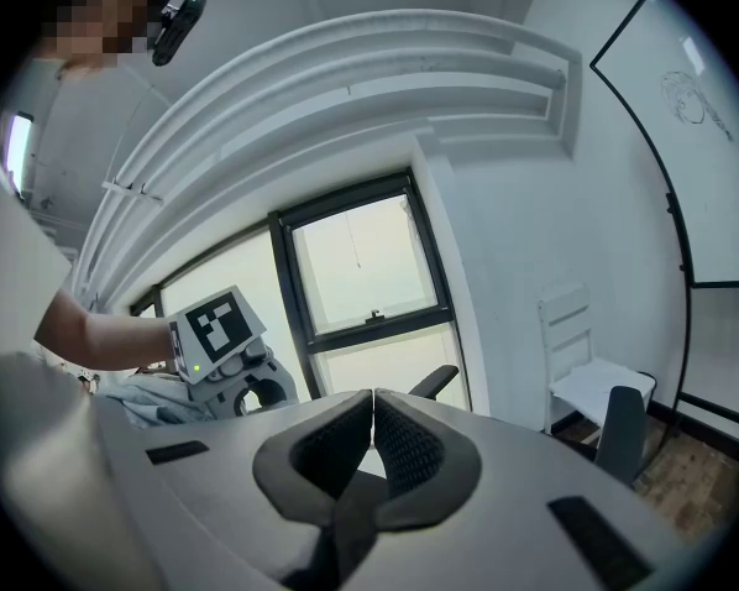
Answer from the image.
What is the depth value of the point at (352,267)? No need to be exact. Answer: The point at (352,267) sits about 112 cm away.
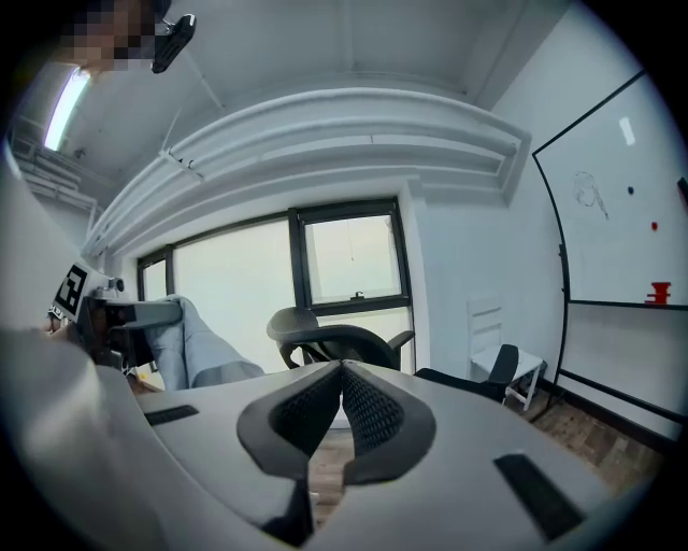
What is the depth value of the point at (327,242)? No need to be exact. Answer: The point at (327,242) sits about 139 cm away.
